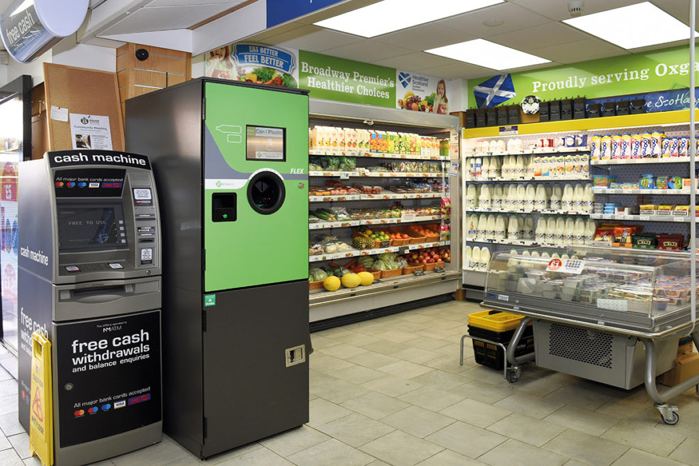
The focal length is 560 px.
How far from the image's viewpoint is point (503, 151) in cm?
782

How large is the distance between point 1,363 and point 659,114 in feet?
24.1

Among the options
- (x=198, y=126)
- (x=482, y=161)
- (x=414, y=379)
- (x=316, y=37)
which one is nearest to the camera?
(x=198, y=126)

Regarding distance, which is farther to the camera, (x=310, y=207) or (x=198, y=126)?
(x=310, y=207)

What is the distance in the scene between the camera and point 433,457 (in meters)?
3.47

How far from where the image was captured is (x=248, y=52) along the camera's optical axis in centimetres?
629

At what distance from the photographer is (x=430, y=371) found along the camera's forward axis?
509 centimetres

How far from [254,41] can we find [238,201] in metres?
3.46

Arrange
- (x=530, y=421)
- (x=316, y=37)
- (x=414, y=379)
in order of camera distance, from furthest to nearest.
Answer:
(x=316, y=37)
(x=414, y=379)
(x=530, y=421)

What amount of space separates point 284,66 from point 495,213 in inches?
144

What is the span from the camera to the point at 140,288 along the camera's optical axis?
11.5 ft

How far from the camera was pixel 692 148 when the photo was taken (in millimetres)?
2941

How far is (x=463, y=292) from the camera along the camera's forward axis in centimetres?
840

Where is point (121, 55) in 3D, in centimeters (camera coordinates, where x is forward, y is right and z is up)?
(511, -207, 161)

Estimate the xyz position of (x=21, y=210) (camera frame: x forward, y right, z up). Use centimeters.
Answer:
(391, -227, 16)

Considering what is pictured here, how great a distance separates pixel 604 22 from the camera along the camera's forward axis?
578 centimetres

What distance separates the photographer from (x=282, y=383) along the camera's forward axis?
12.4ft

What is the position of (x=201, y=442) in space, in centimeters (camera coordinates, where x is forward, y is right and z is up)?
(342, -90, -127)

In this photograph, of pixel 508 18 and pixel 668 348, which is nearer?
pixel 668 348

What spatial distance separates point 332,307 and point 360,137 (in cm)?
211

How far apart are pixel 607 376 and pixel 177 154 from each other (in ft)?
11.2

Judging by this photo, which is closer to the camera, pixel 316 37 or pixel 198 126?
pixel 198 126

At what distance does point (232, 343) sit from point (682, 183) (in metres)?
5.27
